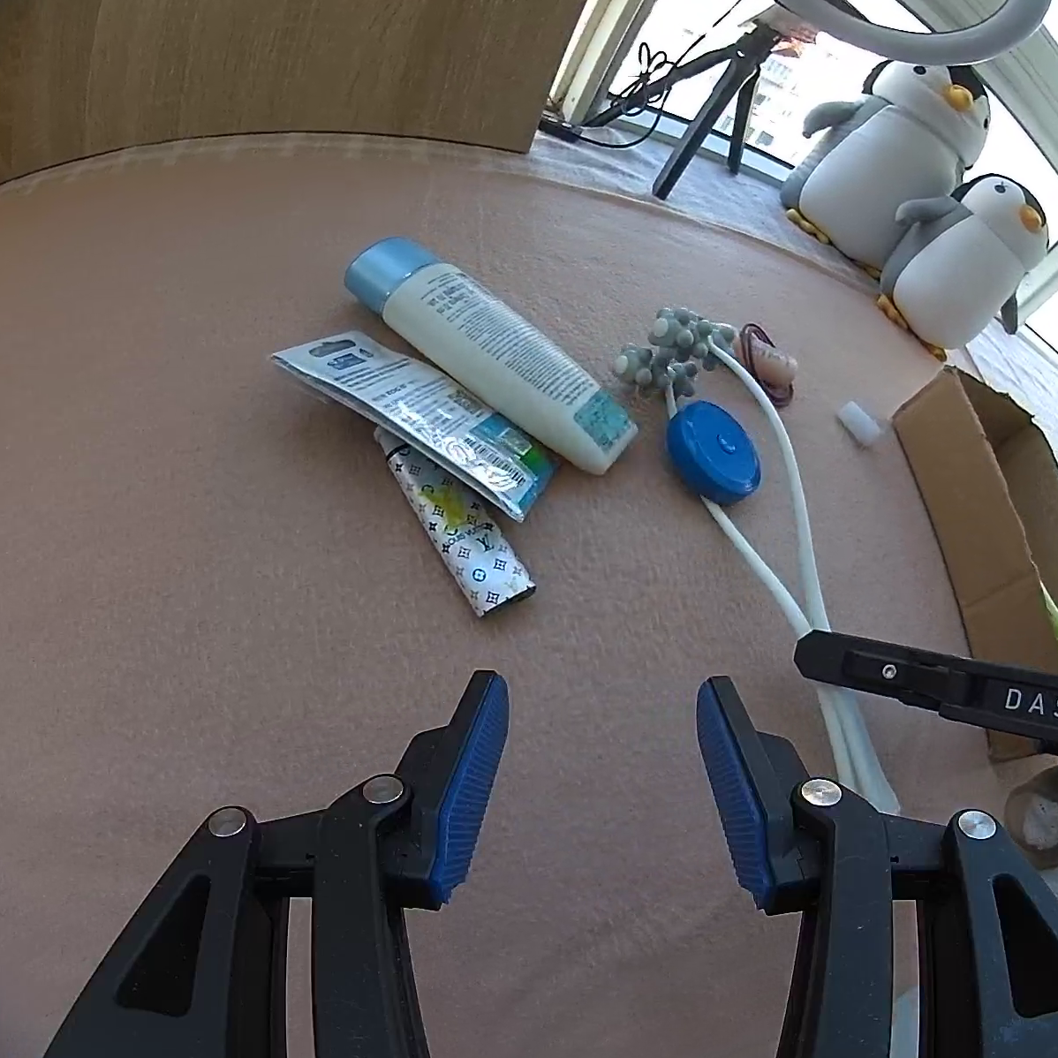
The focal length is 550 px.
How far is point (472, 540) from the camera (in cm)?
17.9
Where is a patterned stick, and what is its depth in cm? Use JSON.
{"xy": [468, 550], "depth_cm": 17.7}
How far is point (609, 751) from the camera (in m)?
0.176
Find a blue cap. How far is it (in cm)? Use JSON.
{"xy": [388, 275], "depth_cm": 19.4}
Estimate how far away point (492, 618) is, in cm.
18.1
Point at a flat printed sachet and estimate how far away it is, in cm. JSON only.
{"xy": [415, 409], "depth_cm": 17.7}
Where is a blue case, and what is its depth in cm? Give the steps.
Position in the image: (713, 453)
Edges: (679, 408), (743, 499)
Span in pixels = √((743 - 679)² + (499 - 408)²) = 111 px
Real span ≈ 5.0 cm
Depth = focal length · real span / span in pixels = 550 · 5.0 / 111 = 24.8 cm
